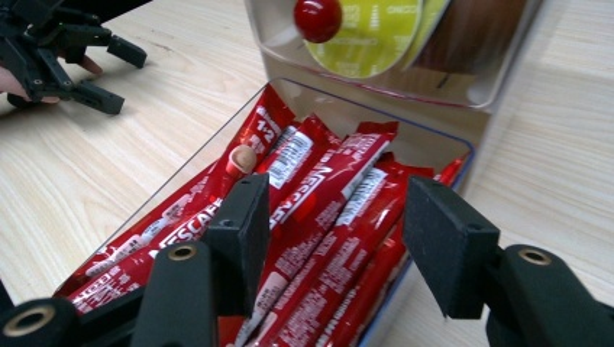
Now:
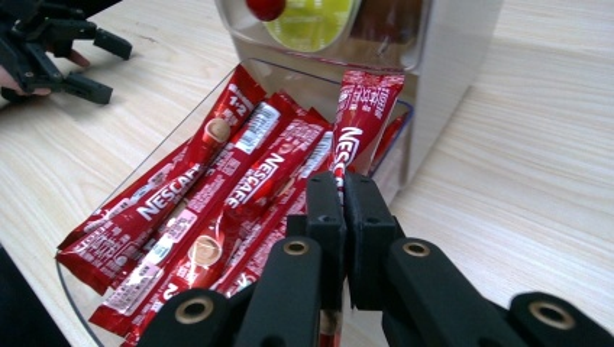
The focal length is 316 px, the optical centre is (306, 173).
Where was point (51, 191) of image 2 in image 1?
[52, 208]
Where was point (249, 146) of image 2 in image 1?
[279, 180]
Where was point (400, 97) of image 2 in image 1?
[458, 134]
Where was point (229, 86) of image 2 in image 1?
[257, 108]
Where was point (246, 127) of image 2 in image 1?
[275, 157]
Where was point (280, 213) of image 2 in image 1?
[318, 267]
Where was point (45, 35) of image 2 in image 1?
[58, 40]
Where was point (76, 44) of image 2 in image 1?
[89, 50]
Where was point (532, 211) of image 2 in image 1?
[593, 264]
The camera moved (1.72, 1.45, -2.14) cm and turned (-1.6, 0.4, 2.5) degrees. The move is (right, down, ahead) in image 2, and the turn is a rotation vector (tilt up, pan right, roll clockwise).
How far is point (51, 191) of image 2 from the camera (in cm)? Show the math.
Match in image 1: (52, 208)
Lens distortion: small
Corrected for the turn = (52, 208) rotated by (1.6, -0.4, -2.5) degrees = (51, 210)
Shift in y = 210 − 191 = 19 px
Pixels from centre = 210 − 173 = 37 px
Depth = (focal length × move down − pixels from centre × move ahead) ÷ shift = (316 × 1.45 − 37 × (-2.14)) ÷ 19 = (458.2 − (-79.18)) ÷ 19 = 537.38 ÷ 19 = 28.3 cm
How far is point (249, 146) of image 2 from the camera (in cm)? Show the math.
Match in image 1: (279, 180)
Lens distortion: small
Corrected for the turn = (279, 180) rotated by (1.6, -0.4, -2.5) degrees = (277, 172)
Shift in x = 277 − 249 = 28 px
Pixels from centre = 277 − 306 = -29 px
Depth = (focal length × move right − pixels from centre × move ahead) ÷ shift = (316 × 1.72 − (-29) × (-2.14)) ÷ 28 = (543.52 − 62.06) ÷ 28 = 481.46 ÷ 28 = 17.2 cm
